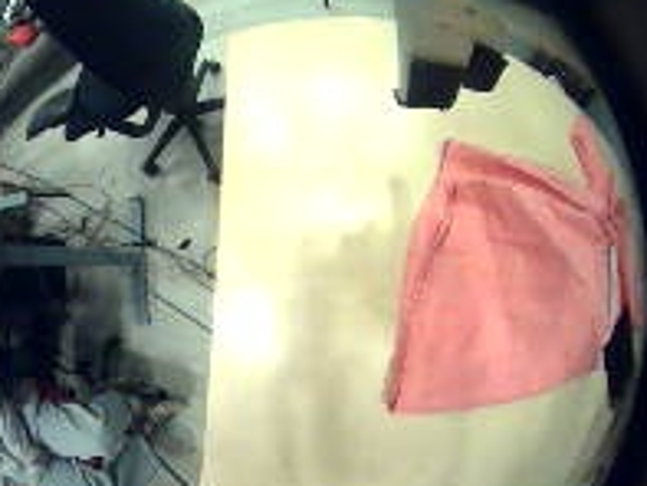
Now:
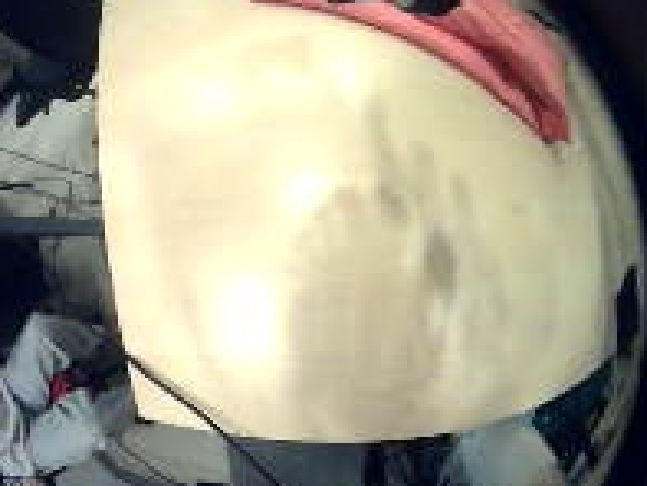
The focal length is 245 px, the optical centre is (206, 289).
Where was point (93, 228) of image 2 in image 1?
[129, 263]
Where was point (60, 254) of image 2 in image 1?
[87, 267]
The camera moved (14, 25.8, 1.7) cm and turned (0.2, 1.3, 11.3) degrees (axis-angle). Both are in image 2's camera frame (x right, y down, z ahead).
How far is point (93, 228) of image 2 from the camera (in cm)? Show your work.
Same point in image 1: (129, 263)
Lens distortion: too large to triangulate
Estimated depth ≈ 111.3 cm
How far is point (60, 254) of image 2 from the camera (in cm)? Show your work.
Same point in image 1: (87, 267)
Lens distortion: too large to triangulate
Estimated depth ≈ 150.4 cm
